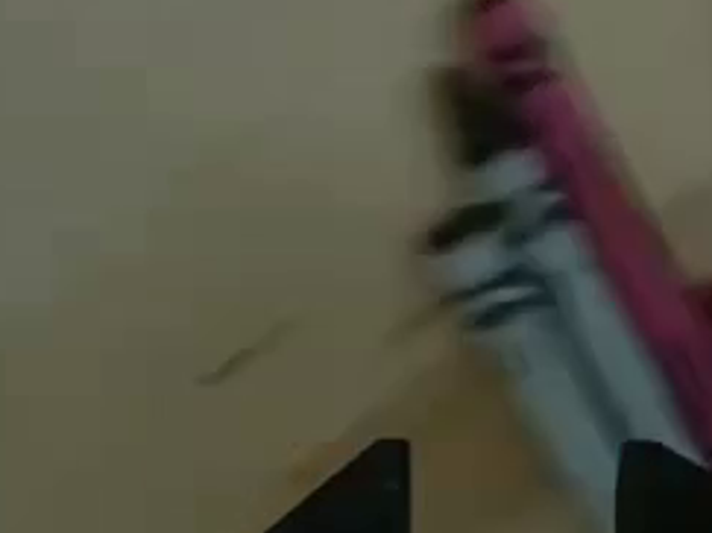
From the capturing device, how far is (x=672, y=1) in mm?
127

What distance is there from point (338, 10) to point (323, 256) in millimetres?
31

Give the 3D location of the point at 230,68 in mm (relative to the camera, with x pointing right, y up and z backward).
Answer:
(-15, 24, -120)

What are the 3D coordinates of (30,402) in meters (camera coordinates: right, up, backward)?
(-0.039, -0.017, -0.118)

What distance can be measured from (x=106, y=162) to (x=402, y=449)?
0.050m

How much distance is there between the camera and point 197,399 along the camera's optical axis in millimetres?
121

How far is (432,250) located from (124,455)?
47 millimetres

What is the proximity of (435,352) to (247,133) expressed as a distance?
0.121 ft

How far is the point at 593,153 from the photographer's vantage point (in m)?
0.121

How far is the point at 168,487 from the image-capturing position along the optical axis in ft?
0.396

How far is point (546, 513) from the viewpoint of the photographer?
0.128 metres

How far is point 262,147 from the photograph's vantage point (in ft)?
0.395

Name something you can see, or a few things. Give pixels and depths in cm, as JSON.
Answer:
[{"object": "grey crayon", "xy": [534, 329], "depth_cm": 12.1}]

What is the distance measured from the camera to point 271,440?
12.2 cm

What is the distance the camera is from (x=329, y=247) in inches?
4.80
